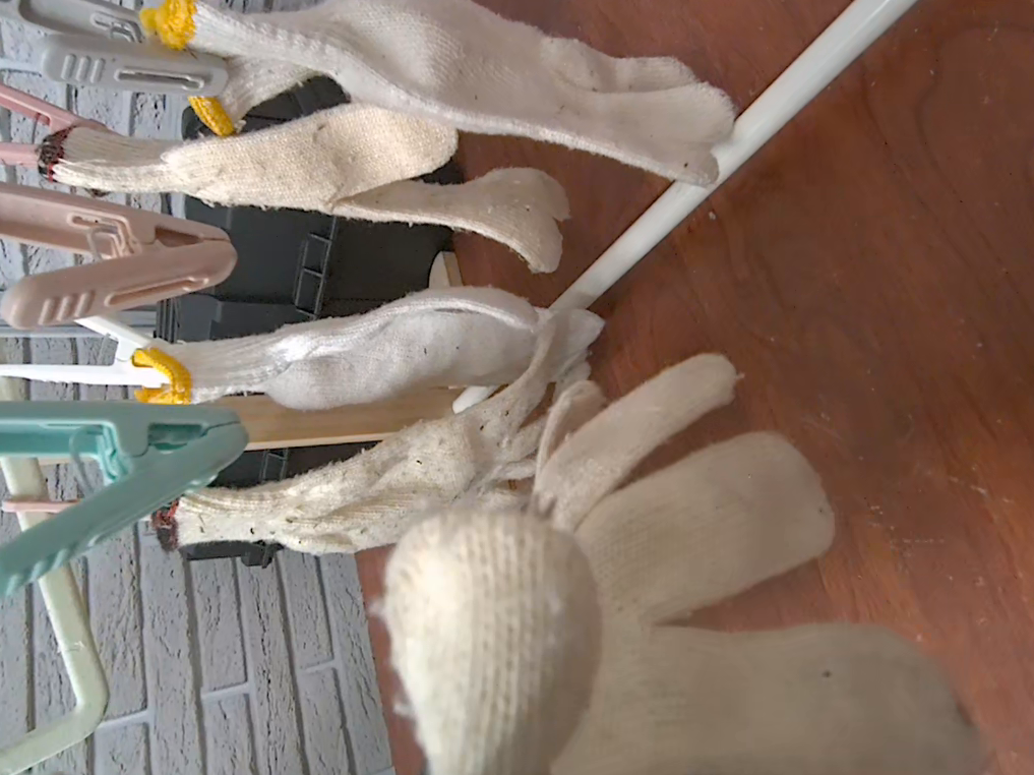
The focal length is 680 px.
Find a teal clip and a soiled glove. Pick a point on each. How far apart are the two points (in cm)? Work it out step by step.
Teal clip: pixel (162, 450), depth ~ 14.2 cm
Soiled glove: pixel (413, 51), depth ~ 21.0 cm
Difference across the image ~ 11.6 cm
Depth difference = 21.0 - 14.2 = 6.8 cm
Straight-line distance = sqrt(difference across the image**2 + depth difference**2) = sqrt(11.6**2 + 6.8**2) = 13.4 cm
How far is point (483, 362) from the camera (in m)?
0.29
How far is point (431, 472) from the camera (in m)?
0.29
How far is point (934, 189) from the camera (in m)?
0.22
